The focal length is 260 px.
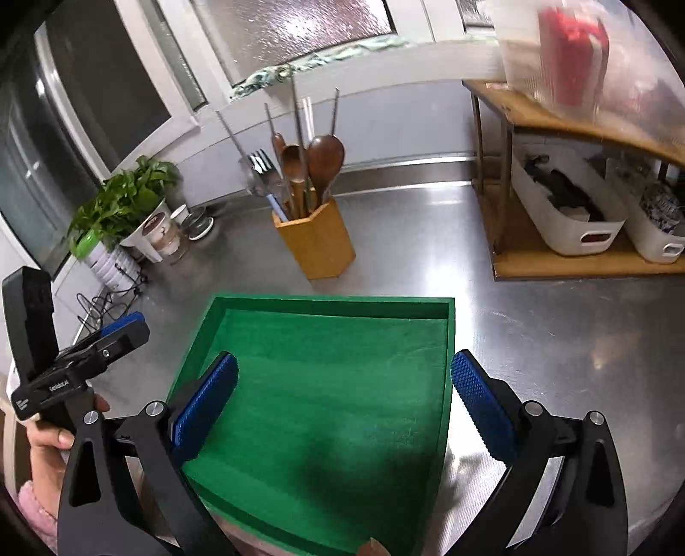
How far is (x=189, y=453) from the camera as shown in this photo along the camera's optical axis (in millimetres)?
60

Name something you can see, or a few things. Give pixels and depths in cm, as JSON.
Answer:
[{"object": "green tray", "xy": [334, 306], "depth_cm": 29.6}]

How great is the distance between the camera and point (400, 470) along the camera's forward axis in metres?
0.18

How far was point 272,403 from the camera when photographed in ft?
0.86

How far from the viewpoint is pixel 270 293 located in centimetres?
38.9

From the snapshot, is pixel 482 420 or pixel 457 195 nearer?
pixel 482 420

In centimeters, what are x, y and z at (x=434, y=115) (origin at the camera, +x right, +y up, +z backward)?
(15.5, 27.5, -35.3)

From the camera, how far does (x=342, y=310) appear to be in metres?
0.30

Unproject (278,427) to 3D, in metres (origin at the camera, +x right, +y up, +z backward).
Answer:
(-0.066, -0.155, -0.242)

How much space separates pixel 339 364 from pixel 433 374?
9.9 centimetres

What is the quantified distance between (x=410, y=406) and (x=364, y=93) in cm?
44.4

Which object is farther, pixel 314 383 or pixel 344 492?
pixel 314 383

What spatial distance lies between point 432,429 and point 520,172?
351 mm

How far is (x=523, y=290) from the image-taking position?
260 millimetres

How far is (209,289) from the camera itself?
44.8 centimetres

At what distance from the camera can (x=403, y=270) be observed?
338mm

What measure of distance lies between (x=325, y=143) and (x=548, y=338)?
0.32 m

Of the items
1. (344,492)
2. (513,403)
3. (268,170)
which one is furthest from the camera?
(268,170)
